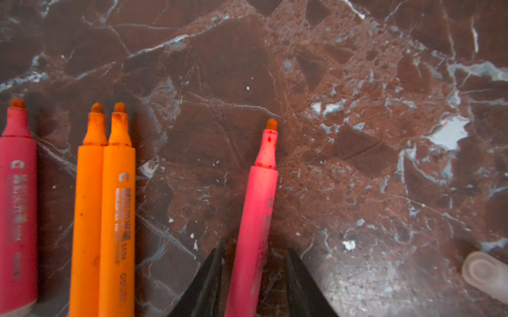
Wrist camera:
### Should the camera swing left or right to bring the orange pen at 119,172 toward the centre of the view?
left

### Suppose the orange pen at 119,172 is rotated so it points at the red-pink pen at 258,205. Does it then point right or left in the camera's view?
right

